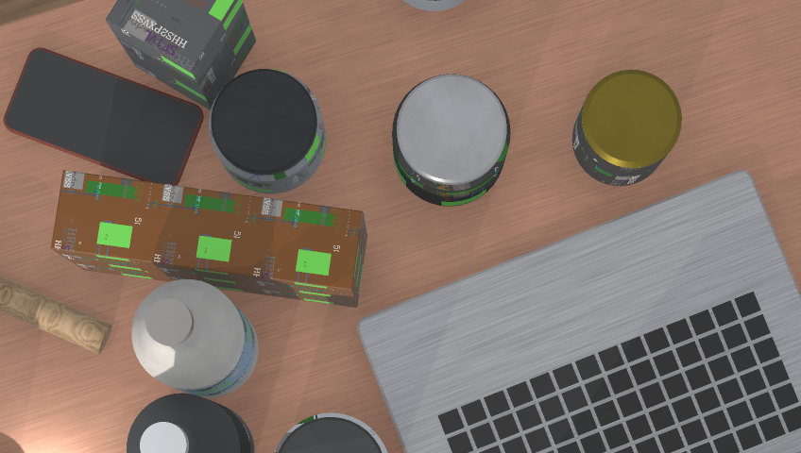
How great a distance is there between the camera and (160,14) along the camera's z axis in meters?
1.595

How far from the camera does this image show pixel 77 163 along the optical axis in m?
1.766

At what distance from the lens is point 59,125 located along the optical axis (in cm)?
176.1

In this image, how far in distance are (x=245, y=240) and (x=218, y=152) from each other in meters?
0.113

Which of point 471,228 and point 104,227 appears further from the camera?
point 471,228

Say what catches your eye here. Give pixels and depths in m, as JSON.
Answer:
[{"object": "box", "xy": [211, 238], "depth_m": 1.595}, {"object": "bottle", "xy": [195, 339], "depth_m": 1.496}]

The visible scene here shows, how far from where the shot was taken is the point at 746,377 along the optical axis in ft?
5.682

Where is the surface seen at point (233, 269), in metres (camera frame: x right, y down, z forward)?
(-0.118, 0.030, 1.592)

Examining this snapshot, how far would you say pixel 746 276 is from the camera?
1.742 m

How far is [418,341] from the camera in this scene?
1737mm

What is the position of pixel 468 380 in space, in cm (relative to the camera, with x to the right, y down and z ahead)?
(5.2, 11.9, 173.3)

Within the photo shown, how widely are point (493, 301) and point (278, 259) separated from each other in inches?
8.64

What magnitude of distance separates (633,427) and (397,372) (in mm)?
187

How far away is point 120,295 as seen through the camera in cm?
175.4

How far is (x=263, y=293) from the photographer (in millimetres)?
1734

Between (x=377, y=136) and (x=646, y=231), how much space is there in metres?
0.224

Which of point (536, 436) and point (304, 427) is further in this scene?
point (536, 436)
